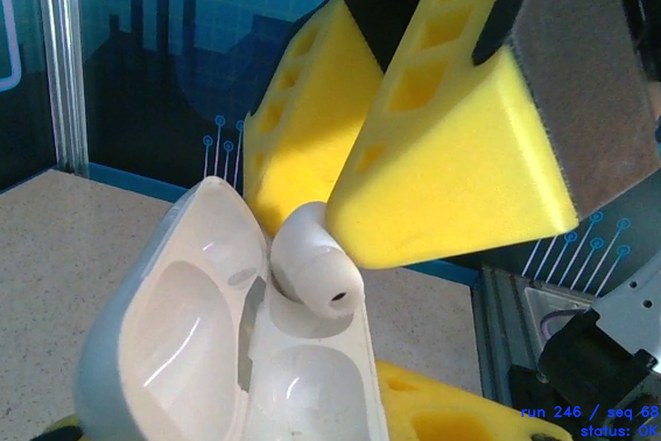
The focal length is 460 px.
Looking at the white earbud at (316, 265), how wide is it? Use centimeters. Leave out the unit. 1.4
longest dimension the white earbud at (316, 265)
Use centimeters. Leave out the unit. 2.1
